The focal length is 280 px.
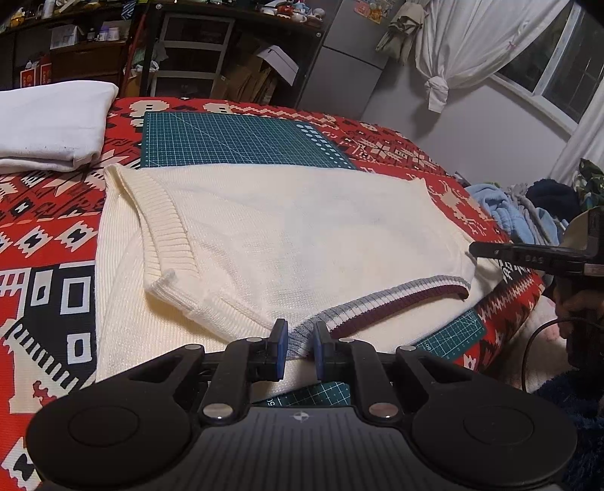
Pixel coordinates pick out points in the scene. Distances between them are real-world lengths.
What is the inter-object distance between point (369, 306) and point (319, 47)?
5.450 feet

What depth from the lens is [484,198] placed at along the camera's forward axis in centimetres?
58.5

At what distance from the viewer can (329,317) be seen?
181 millimetres

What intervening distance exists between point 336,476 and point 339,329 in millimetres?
139

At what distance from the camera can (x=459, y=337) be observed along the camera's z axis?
0.229m

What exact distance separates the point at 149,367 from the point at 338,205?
238 mm

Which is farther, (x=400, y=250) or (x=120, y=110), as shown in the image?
(x=120, y=110)

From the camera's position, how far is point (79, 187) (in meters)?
0.197

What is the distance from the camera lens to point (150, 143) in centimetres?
27.7

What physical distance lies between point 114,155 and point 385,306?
312 millimetres

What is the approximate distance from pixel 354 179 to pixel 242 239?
7.16 inches

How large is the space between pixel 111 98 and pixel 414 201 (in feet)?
1.511

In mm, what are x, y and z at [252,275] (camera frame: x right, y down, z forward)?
(-33, 8, 188)

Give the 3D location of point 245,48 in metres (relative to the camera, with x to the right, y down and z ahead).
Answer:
(-0.343, -1.323, 1.329)

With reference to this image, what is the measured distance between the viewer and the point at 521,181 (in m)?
1.016

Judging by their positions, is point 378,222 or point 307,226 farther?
point 378,222

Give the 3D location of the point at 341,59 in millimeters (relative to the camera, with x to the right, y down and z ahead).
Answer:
(240, -1236, 1360)

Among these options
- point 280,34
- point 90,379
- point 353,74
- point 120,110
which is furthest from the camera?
point 353,74

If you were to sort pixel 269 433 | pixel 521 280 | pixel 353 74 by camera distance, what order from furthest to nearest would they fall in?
pixel 353 74
pixel 521 280
pixel 269 433

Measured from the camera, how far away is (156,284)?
14.1cm

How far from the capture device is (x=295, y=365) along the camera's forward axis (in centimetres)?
15.6

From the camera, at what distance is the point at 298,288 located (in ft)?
0.643

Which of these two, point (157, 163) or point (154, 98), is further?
point (154, 98)
